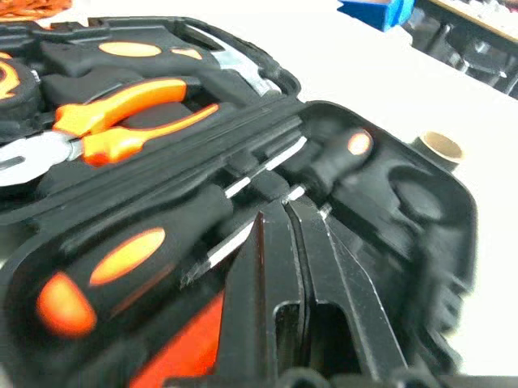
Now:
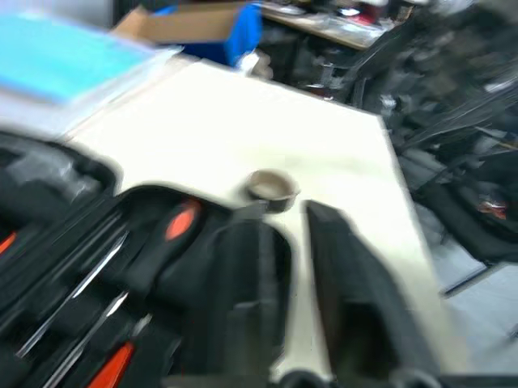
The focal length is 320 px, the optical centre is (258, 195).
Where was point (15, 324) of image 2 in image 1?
[222, 172]
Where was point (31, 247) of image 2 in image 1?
[233, 118]
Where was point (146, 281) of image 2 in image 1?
[330, 180]
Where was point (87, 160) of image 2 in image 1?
[272, 67]
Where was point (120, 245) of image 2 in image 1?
[303, 143]
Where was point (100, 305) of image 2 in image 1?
[287, 185]
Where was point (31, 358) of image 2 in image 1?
[233, 204]
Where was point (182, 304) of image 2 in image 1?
[362, 212]
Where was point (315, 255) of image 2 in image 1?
on the gripper
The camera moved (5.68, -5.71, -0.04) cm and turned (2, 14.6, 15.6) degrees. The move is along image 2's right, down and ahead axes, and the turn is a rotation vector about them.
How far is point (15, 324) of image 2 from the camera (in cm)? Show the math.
In image 1: (222, 172)
Lens distortion: small
Corrected for the turn = (222, 172) rotated by (-2, -14.6, -15.6) degrees = (132, 205)
Shift in y = 205 - 324 = -119 px
Pixels from centre = 205 - 195 = 10 px
Depth = (focal length · move down - pixels from centre · move ahead) / shift = (320 · (-5.71) - 10 · (-0.04)) / (-119) = (-1827.2 - (-0.4)) / (-119) = -1826.8 / (-119) = 15.4 cm
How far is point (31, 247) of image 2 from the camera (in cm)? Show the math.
In image 1: (233, 118)
Lens distortion: small
Corrected for the turn = (233, 118) rotated by (-2, -14.6, -15.6) degrees = (129, 147)
Shift in y = 147 - 247 = -100 px
Pixels from centre = 147 - 195 = -48 px
Depth = (focal length · move down - pixels from centre · move ahead) / shift = (320 · (-5.71) - (-48) · (-0.04)) / (-100) = (-1827.2 - 1.92) / (-100) = -1829.12 / (-100) = 18.3 cm
